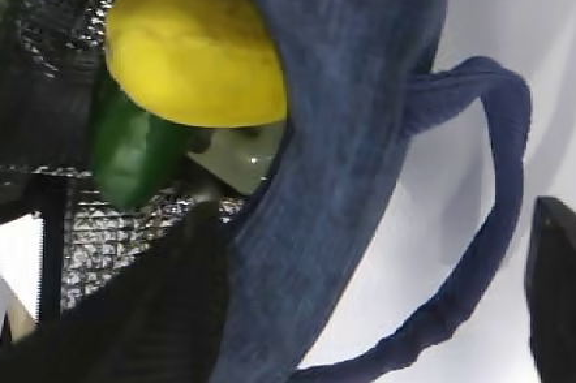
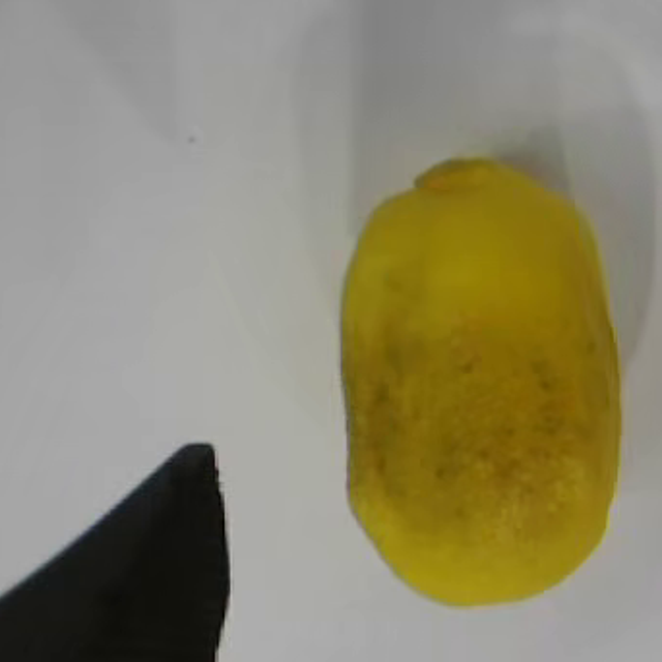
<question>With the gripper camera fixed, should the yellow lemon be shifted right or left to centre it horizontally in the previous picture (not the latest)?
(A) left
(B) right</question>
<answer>B</answer>
